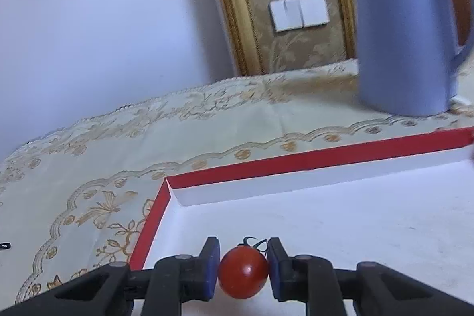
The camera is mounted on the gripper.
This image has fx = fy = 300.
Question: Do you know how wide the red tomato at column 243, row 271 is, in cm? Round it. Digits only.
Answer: 2

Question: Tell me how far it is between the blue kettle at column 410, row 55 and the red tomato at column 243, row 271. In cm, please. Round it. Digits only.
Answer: 32

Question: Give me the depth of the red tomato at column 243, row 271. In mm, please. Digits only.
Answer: 125

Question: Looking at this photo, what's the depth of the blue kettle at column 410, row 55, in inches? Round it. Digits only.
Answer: 12

